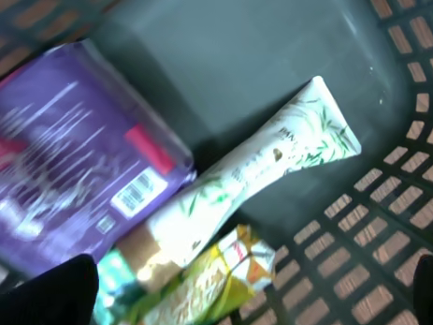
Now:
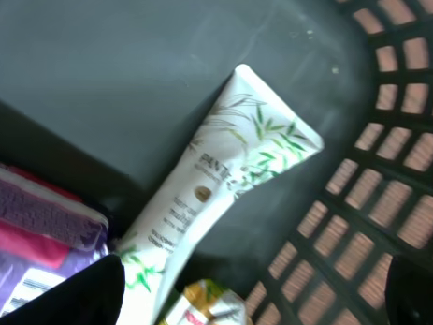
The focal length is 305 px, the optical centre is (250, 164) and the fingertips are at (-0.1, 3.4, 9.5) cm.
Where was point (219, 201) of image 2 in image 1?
[279, 168]
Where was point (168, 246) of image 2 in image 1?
[244, 184]
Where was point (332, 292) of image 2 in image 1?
[348, 254]
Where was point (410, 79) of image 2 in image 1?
out of view
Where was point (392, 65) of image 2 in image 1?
[426, 107]
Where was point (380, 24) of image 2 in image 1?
[424, 76]
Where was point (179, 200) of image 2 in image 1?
[260, 153]
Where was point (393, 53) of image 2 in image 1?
[428, 99]
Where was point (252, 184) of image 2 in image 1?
[301, 165]
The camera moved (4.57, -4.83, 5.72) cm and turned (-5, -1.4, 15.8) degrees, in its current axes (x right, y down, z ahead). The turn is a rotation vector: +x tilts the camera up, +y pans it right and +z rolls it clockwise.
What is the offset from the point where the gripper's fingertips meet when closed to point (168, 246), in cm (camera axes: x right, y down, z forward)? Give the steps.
In image 1: (244, 184)
Lens distortion: small
With the camera's turn undone = (244, 184) rotated by (5, 1.4, -15.8) degrees = (253, 158)
Shift in y = 158 - 246 = -88 px
Pixels from centre = 158 - 164 = -6 px
Depth = (focal length * move down - pixels from centre * move ahead) / shift = (305 * (-4.83) - (-6) * 5.72) / (-88) = (-1473.15 - (-34.32)) / (-88) = -1438.83 / (-88) = 16.4 cm
Right of the camera = (x - centre x) * depth / focal length = (168 - 250) * 16.4 / 305 = -4.4 cm
Down from the camera = (y - centre y) * depth / focal length = (246 - 164) * 16.4 / 305 = 4.4 cm
Offset = (right, down, depth) - fingertips = (-4.4, 4.4, 16.4) - (-0.1, 3.4, 9.5) = (-4.3, 1.0, 6.9) cm
Would closing now pinch that exact spot? no
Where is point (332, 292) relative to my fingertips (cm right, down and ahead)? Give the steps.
In image 1: (348, 254)
Lens distortion: small
With the camera's turn undone = (348, 254) rotated by (5, 1.4, -15.8) degrees = (371, 196)
Shift in y = 196 - 292 = -96 px
Pixels from centre = 196 - 164 = 32 px
Depth = (focal length * move down - pixels from centre * move ahead) / shift = (305 * (-4.83) - 32 * 5.72) / (-96) = (-1473.15 - 183.04) / (-96) = -1656.19 / (-96) = 17.3 cm
Right of the camera = (x - centre x) * depth / focal length = (332 - 250) * 17.3 / 305 = 4.7 cm
Down from the camera = (y - centre y) * depth / focal length = (292 - 164) * 17.3 / 305 = 7.3 cm
Offset = (right, down, depth) - fingertips = (4.7, 7.3, 17.3) - (-0.1, 3.4, 9.5) = (4.8, 3.9, 7.8) cm
Would closing now pinch that exact spot? no
